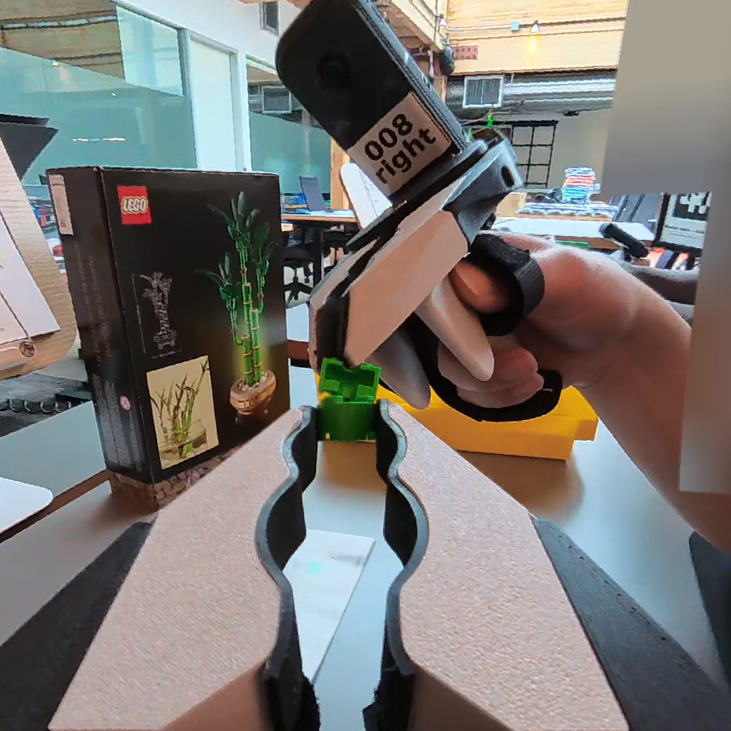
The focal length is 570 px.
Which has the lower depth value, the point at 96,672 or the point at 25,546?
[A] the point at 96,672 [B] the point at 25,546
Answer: A
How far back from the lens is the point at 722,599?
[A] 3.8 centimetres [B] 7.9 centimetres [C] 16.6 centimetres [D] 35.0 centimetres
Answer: D
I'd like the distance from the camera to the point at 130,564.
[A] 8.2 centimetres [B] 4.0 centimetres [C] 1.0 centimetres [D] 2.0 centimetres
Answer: A
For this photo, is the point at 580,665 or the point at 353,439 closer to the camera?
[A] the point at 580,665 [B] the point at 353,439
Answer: A
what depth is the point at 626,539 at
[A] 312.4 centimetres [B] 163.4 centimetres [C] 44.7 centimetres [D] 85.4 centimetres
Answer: C
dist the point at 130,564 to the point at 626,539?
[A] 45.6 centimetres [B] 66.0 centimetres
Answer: A
